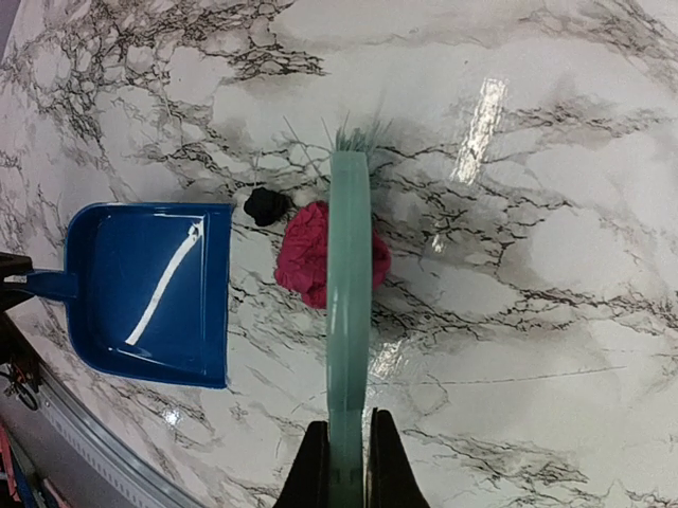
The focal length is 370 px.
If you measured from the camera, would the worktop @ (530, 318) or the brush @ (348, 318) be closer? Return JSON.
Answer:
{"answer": "brush"}
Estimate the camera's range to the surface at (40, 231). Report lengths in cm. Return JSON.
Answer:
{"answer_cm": 31.7}
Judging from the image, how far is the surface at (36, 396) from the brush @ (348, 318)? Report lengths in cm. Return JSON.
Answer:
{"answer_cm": 58.6}
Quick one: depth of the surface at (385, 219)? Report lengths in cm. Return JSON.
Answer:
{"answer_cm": 19.2}
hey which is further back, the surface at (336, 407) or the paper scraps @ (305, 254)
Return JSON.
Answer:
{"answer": "paper scraps @ (305, 254)"}
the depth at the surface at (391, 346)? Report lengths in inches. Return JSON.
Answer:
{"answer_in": 7.9}
